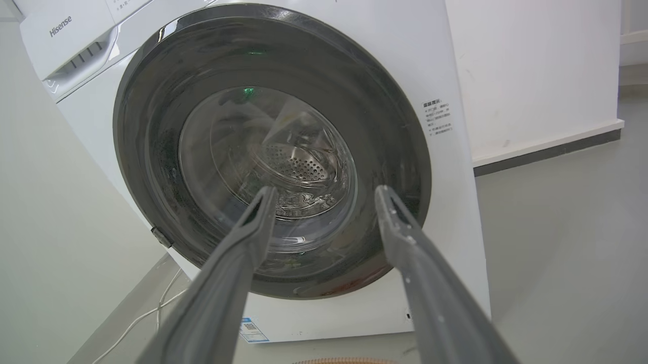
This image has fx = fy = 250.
**Question:** I'd like the distance from the camera to point column 399, row 294. I need it in inches.
**Answer:** Point column 399, row 294 has a depth from the camera of 19.5 inches.

**Question:** What's the range from the camera to point column 572, row 41 (inches)?
**Answer:** Point column 572, row 41 lies at roughly 27.0 inches from the camera.

**Question:** Compute the norm of the vector from point column 399, row 294 to point column 329, row 251. I need it in inches.
**Answer:** The direct distance between point column 399, row 294 and point column 329, row 251 works out to 7.0 inches.

**Question:** Tell me: point column 512, row 131 or point column 238, row 190, which is nearer the camera?
**Answer:** Measured from the camera, the closer of point column 512, row 131 and point column 238, row 190 is point column 238, row 190.

**Question:** Give the depth of point column 573, row 237 relative to the camera. I need it in inches.
**Answer:** The depth of point column 573, row 237 is 23.5 inches.

**Question:** Which is farther from the spot the photo was taken from, point column 145, row 316 or point column 329, row 251?
**Answer:** Of point column 145, row 316 and point column 329, row 251, the camera is farther from point column 145, row 316.

